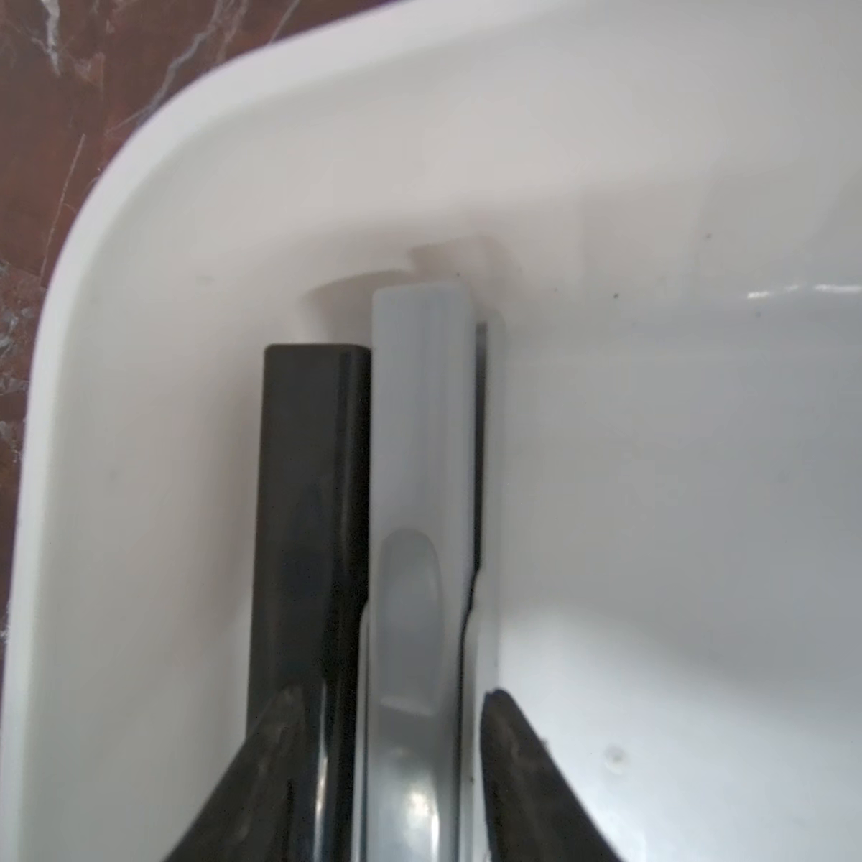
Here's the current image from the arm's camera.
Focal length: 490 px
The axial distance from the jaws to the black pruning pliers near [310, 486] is 2.9 centimeters.
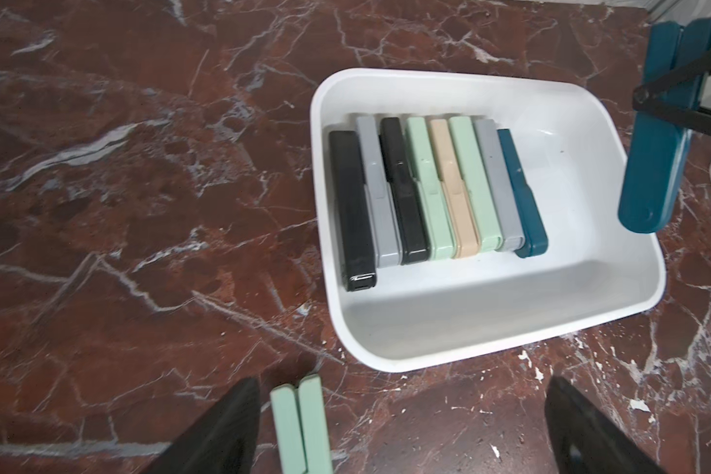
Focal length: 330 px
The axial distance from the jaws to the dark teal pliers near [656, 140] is 17.1 centimeters.
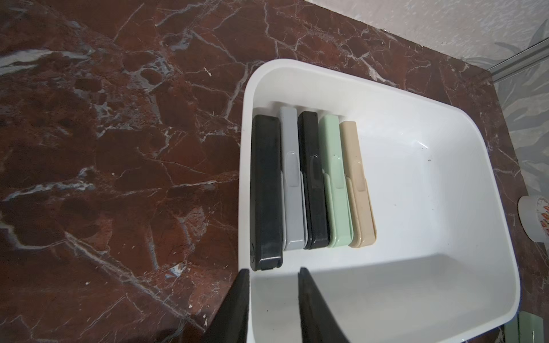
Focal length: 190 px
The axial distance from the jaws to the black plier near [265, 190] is 9.3 centimeters.
